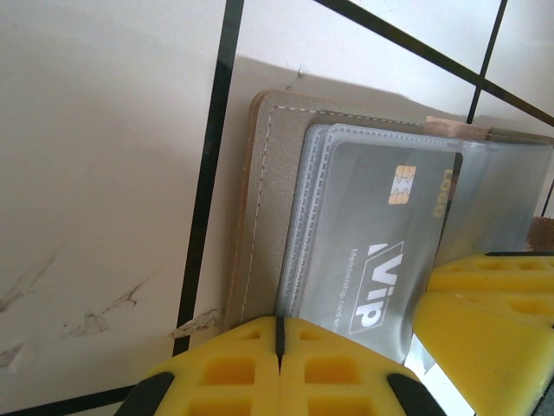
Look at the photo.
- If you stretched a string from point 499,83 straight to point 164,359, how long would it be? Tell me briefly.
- In the real scene, point 499,83 and point 164,359 are separated by 15.1cm, point to point.
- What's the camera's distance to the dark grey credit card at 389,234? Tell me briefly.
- The depth of the dark grey credit card at 389,234 is 10.2cm.
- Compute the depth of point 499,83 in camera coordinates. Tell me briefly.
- The camera is separated from point 499,83 by 13.2cm.
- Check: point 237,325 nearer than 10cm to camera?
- Yes.
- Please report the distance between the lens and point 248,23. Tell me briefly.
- The camera is separated from point 248,23 by 7.3cm.
